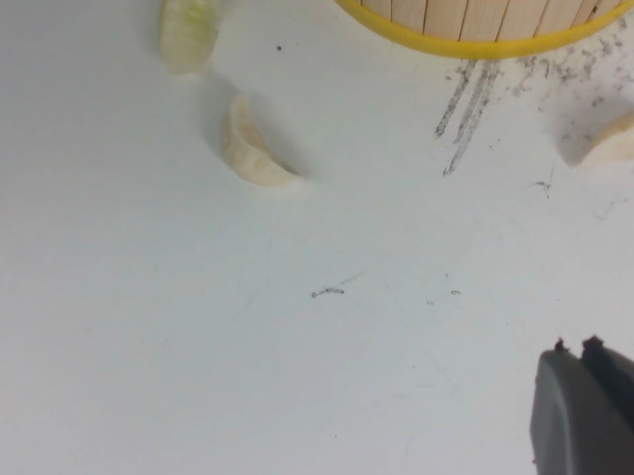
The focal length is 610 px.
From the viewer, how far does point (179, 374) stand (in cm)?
30.1

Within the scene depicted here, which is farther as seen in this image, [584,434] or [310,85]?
[310,85]

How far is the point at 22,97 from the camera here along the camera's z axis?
1.146ft

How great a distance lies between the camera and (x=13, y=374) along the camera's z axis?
310mm

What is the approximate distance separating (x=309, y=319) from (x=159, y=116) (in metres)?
0.140

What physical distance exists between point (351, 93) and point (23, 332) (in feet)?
0.689

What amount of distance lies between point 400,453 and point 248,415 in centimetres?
7.4

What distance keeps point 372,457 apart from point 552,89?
0.208m

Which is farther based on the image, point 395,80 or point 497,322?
point 395,80

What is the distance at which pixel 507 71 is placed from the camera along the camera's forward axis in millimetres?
322

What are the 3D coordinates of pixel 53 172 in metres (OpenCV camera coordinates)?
(-0.142, -0.035, 0.335)

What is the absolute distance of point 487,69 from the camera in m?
0.324

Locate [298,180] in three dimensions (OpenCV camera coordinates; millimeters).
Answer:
(-10, -30, 320)

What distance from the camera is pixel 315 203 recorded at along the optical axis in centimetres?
31.6

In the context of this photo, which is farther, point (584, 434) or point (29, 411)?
point (29, 411)

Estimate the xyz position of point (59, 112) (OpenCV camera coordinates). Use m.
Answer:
(-0.142, -0.069, 0.344)

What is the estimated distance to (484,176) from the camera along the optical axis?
31.0 centimetres

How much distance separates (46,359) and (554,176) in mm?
272

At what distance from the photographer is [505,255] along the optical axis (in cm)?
29.9

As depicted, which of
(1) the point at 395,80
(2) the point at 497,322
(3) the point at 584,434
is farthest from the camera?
(1) the point at 395,80

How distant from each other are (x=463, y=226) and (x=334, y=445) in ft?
0.409

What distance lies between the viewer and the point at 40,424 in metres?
0.302

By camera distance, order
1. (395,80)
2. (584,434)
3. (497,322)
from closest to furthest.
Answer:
1. (584,434)
2. (497,322)
3. (395,80)
